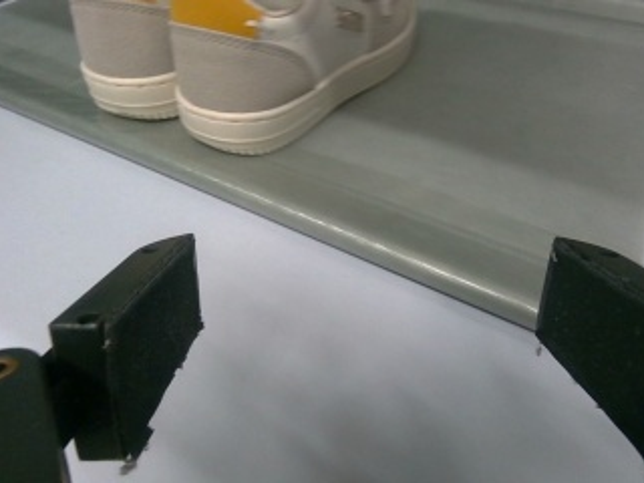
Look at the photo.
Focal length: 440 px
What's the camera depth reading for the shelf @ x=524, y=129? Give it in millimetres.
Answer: The shelf @ x=524, y=129 has a depth from the camera of 205 millimeters.
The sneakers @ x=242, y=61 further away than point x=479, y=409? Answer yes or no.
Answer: Yes
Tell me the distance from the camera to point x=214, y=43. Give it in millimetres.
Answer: The picture puts point x=214, y=43 at a depth of 165 millimeters.
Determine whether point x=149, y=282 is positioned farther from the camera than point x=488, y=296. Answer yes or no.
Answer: No
